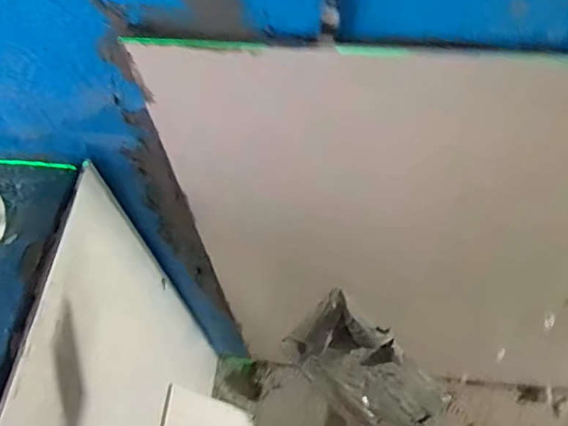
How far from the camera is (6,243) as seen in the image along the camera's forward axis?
0.569 metres

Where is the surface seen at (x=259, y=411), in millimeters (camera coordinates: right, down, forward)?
(-69, 566, 1408)

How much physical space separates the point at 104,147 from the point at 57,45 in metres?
0.149

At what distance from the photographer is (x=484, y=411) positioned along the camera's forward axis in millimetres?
1378

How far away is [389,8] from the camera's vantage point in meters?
0.411

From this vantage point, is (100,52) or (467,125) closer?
(100,52)

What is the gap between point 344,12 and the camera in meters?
0.409

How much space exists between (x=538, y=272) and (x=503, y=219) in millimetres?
100

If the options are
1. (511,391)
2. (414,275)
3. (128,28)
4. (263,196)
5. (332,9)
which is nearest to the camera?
(332,9)

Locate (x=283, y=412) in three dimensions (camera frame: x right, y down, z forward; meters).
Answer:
(-0.001, 0.570, 1.412)

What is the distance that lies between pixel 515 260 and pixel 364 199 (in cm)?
26.0

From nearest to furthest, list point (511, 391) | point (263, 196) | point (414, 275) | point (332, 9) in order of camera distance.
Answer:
point (332, 9), point (263, 196), point (414, 275), point (511, 391)

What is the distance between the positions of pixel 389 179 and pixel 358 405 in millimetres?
408

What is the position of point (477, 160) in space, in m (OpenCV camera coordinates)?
(0.305, -0.082, 0.800)

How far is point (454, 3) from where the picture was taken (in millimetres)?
402

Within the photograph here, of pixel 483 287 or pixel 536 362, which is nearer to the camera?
pixel 483 287

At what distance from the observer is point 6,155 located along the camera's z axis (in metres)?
0.627

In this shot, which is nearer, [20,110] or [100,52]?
[100,52]

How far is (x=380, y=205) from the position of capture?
825 mm

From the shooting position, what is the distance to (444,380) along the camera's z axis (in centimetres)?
140.7

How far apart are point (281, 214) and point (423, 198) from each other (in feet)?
0.774

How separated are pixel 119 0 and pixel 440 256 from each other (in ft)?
2.036

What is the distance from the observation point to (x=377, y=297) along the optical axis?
0.851 m
